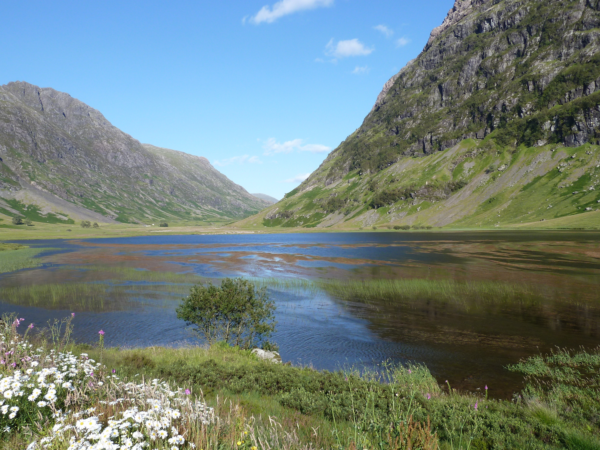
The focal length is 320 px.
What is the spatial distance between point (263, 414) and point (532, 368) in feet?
62.9

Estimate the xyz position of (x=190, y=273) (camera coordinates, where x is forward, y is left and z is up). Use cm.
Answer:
(6226, 2120, -961)

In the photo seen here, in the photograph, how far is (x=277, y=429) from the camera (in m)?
8.11

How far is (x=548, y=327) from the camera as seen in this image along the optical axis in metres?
28.4

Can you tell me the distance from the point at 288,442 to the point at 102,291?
49.8 metres

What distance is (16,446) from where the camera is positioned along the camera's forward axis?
5693 millimetres

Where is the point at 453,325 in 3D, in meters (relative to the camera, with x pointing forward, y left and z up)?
(30.46, -14.64, -9.60)

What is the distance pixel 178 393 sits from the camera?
8.22 metres

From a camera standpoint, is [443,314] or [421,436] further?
[443,314]

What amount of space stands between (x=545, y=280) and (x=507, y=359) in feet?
107

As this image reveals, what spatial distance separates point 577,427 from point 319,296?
34.6 m

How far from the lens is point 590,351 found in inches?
883

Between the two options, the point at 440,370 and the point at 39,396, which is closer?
the point at 39,396

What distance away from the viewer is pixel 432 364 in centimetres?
2208

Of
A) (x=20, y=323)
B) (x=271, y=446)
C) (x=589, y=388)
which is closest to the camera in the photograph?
(x=271, y=446)

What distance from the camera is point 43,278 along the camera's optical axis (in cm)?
5585

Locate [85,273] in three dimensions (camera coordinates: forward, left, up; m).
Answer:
(63.25, 42.29, -9.62)

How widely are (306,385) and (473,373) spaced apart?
12.7 m

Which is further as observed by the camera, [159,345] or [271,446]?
[159,345]

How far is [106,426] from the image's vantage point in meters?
5.87

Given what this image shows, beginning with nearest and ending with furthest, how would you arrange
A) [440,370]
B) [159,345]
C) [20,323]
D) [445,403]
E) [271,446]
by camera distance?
[271,446] → [445,403] → [440,370] → [159,345] → [20,323]

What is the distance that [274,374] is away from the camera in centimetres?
1559

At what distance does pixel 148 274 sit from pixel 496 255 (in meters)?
75.4
